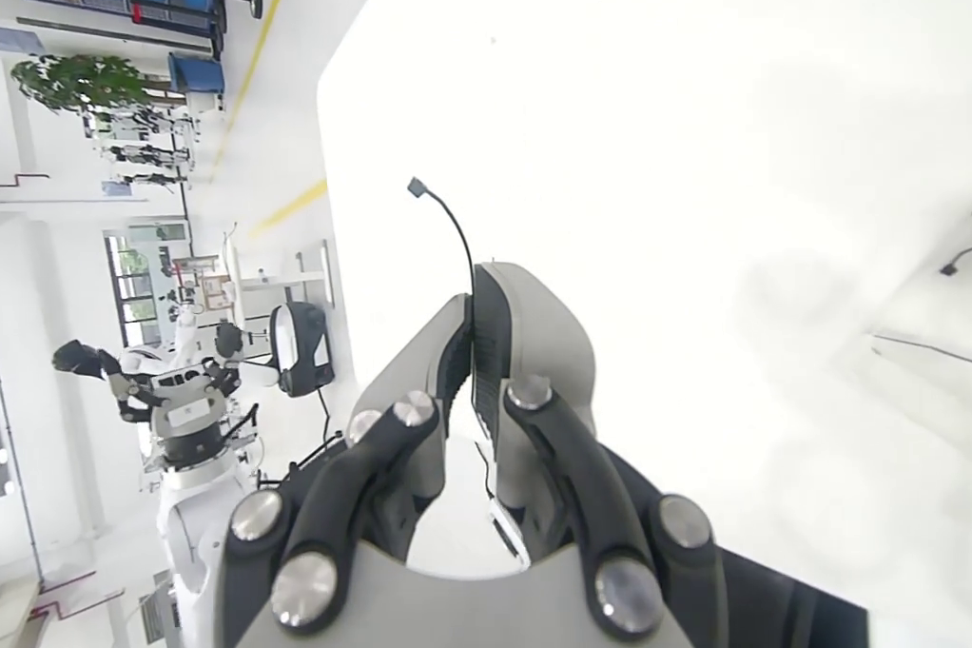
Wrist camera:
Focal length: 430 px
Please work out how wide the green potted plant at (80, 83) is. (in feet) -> 1.9 ft
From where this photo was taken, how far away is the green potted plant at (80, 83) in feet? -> 15.1 ft
